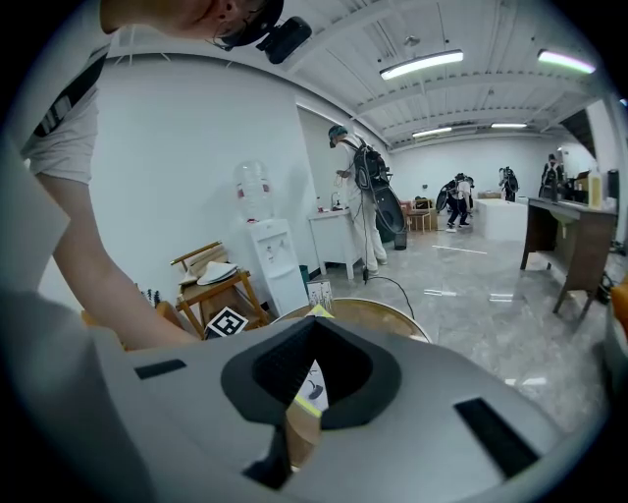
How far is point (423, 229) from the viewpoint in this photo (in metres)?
2.82

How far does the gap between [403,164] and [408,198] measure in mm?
1175

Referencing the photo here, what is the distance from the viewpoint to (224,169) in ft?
3.58

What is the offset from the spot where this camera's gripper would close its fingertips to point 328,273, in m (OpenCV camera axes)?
(0.138, 0.329, 1.864)

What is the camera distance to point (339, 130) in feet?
4.38

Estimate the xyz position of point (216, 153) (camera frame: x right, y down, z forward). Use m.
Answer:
(-0.887, -0.794, 1.023)

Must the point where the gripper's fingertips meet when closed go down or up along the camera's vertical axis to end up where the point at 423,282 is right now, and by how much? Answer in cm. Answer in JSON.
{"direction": "down", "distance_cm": 31.7}

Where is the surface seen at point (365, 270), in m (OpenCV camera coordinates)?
(0.525, 0.285, 1.604)

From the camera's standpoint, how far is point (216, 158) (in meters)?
1.03

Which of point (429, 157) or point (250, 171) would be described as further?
point (429, 157)

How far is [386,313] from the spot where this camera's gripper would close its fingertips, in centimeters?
50.6

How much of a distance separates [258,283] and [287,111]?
84.32 inches

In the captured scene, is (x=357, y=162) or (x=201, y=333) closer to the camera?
(x=201, y=333)

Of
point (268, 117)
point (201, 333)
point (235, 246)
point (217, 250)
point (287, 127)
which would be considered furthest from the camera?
point (287, 127)

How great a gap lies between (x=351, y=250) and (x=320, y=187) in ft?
3.64

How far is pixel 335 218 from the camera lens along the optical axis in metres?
1.60

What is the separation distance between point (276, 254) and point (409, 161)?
17.356ft

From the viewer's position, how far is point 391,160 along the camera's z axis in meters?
4.41

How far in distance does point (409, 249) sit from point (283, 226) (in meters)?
2.04

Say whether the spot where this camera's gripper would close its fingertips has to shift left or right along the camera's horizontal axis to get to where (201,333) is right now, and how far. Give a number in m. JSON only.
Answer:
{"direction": "left", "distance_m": 0.398}

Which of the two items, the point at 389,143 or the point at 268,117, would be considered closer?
the point at 268,117

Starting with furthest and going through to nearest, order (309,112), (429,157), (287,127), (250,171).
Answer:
1. (429,157)
2. (309,112)
3. (287,127)
4. (250,171)

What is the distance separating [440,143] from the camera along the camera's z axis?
333.3cm

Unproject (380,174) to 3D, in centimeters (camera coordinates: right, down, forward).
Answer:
(58.8, -67.4, 128.2)

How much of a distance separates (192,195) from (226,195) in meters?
0.28

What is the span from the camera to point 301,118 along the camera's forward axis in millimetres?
1931

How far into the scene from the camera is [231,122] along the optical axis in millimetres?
1070
